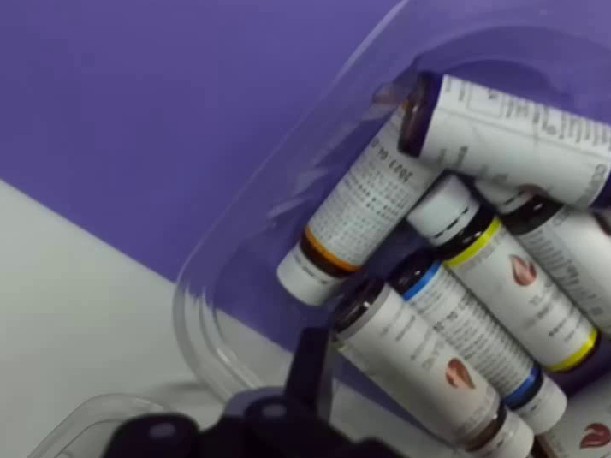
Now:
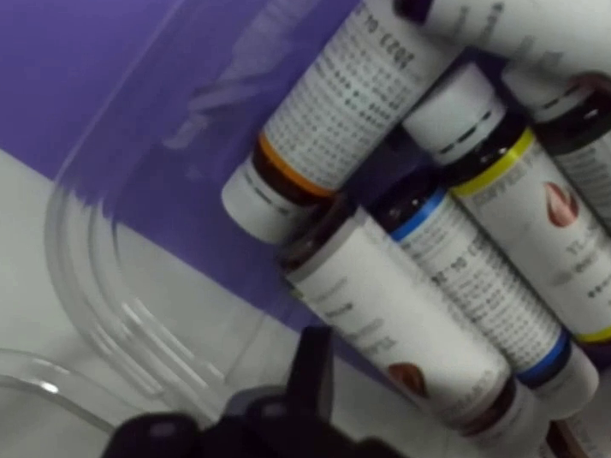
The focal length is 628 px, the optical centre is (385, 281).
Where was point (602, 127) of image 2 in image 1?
[546, 215]
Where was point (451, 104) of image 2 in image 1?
[440, 203]
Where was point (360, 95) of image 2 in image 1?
[377, 200]
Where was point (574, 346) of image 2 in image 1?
[544, 375]
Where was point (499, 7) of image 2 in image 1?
[464, 149]
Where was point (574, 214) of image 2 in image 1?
[533, 276]
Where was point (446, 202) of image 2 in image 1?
[440, 271]
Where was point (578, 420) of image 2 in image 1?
[553, 434]
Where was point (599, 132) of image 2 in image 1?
[544, 218]
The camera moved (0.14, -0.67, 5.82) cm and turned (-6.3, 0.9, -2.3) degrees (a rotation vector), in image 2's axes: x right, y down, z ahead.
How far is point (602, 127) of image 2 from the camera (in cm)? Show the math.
Match in image 1: (546, 215)
Lens distortion: small
Without the rotation = (546, 215) rotated by (6.3, -0.9, 2.3) degrees = (542, 151)
Disparity in x = 542 - 602 = -60 px
Pixels from centre = 542 - 385 = 157 px
Depth = (focal length × move right - pixels from centre × move ahead) / disparity = (628 × 0.14 - 157 × 5.82) / (-60) = (87.92 - 913.74) / (-60) = -825.82 / (-60) = 13.8 cm
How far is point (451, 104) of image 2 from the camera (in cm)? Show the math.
Match in image 1: (440, 203)
Lens distortion: small
Without the rotation = (440, 203) rotated by (6.3, -0.9, 2.3) degrees = (436, 134)
Disparity in y = 134 - 104 = 30 px
Pixels from centre = 134 - 281 = -147 px
Depth = (focal length × move down - pixels from centre × move ahead) / disparity = (628 × (-0.67) - (-147) × 5.82) / 30 = (-420.76 - (-855.54)) / 30 = 434.78 / 30 = 14.5 cm
